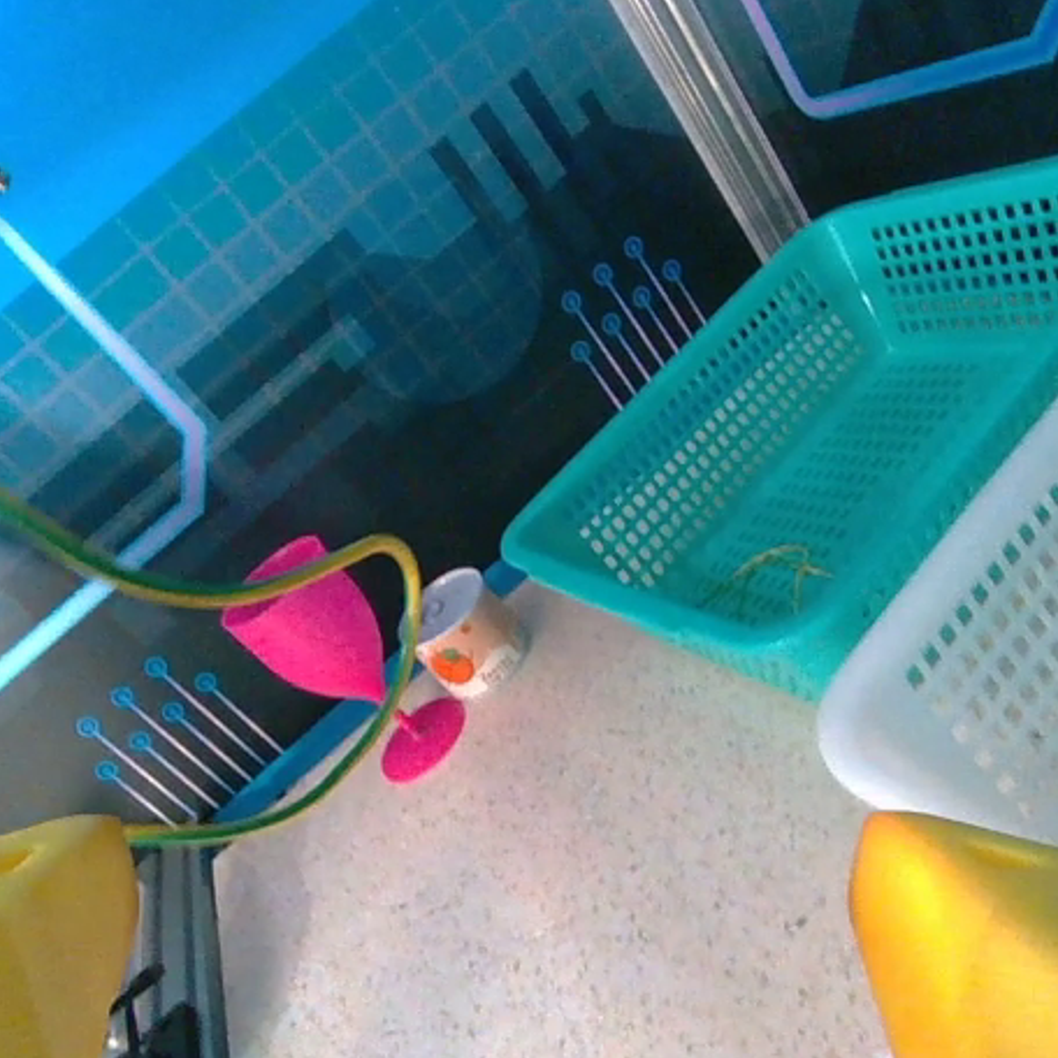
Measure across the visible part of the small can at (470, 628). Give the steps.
True size: about 7.2 cm
Edge pixels: (426, 668), (503, 601)
Size in pixels = sqrt((503 - 426)^2 + (668 - 601)^2) = 102 px
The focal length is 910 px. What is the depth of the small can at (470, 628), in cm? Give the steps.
Distance = focal length * true size / size in pixels = 910 * 7.2 / 102 = 64.2 cm
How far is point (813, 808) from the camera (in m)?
0.41
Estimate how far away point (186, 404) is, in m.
0.70
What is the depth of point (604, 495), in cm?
59.0
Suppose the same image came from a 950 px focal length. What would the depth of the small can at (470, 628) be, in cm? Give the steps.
Distance = focal length * true size / size in pixels = 950 * 7.2 / 102 = 67.1 cm
